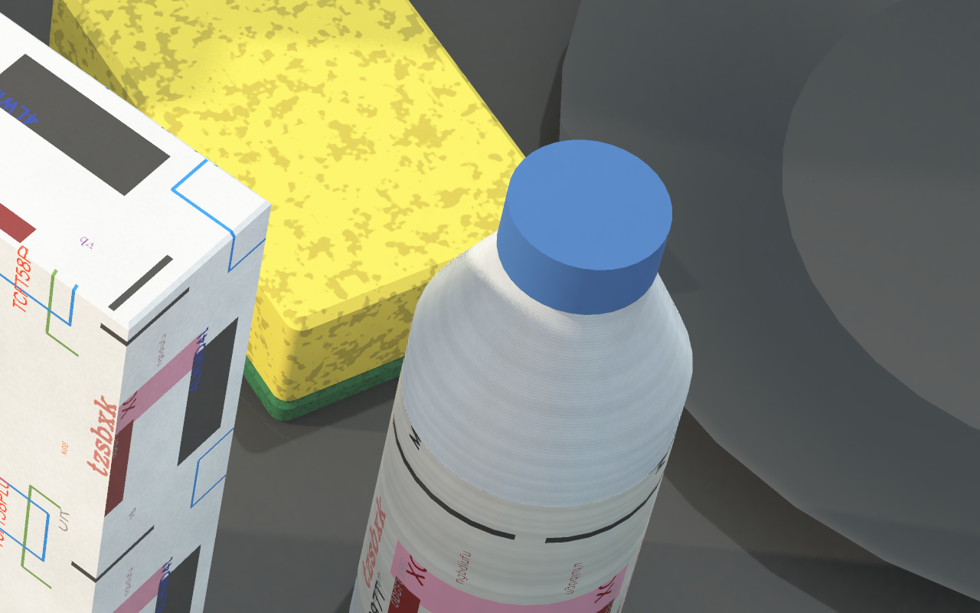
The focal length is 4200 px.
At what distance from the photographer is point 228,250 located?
696 mm

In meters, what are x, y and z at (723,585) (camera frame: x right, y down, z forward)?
(0.049, 0.058, 0.876)

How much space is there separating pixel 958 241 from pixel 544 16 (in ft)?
0.360

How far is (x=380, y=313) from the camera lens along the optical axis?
872 millimetres

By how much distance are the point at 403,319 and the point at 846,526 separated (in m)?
0.102

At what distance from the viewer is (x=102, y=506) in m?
0.719

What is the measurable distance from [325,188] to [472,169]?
3.2cm

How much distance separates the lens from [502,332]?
2.497 ft

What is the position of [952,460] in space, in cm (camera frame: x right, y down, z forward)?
(9.8, 3.3, 89.5)

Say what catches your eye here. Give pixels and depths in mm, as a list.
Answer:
- bottle (534, 402): 763 mm

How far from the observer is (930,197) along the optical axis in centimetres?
94.5

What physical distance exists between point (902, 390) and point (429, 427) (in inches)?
6.48

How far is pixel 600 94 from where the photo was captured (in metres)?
0.934

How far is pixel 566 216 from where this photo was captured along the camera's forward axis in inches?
29.49

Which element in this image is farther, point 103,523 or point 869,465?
point 869,465

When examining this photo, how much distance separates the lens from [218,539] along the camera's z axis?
0.865m

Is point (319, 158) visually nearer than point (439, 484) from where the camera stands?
No

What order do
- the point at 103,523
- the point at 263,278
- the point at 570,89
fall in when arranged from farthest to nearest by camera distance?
the point at 570,89 → the point at 263,278 → the point at 103,523
